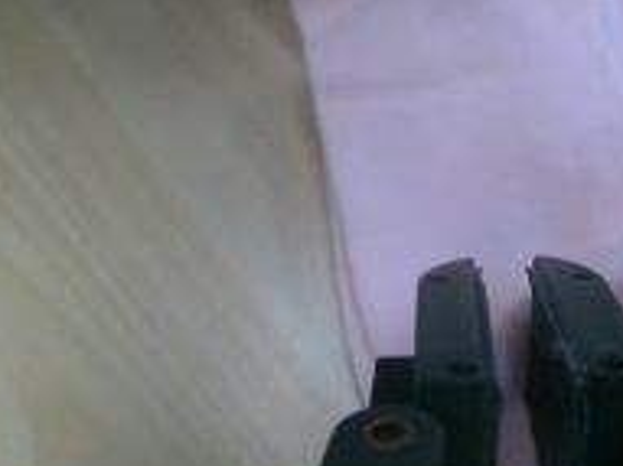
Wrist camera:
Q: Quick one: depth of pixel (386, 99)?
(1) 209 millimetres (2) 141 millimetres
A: (2)
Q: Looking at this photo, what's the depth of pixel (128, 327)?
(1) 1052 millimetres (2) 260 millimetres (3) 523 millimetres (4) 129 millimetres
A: (4)
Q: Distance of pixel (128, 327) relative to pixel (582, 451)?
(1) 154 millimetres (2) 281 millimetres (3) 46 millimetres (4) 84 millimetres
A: (4)
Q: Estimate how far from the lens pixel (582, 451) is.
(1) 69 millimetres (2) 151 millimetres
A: (1)
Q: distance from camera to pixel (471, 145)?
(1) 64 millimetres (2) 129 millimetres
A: (2)
